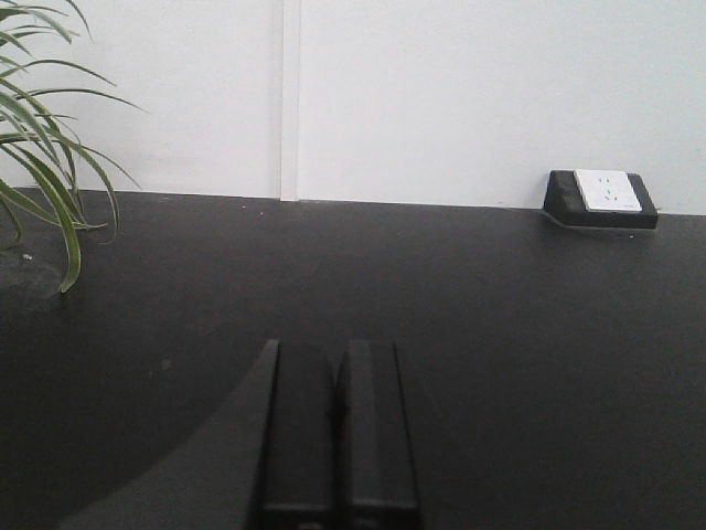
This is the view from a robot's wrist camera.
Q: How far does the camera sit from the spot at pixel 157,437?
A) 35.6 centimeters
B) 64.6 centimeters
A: A) 35.6 centimeters
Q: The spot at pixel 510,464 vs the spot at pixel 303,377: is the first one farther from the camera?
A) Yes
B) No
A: A) Yes
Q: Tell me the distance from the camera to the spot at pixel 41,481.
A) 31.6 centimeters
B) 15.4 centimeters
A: A) 31.6 centimeters
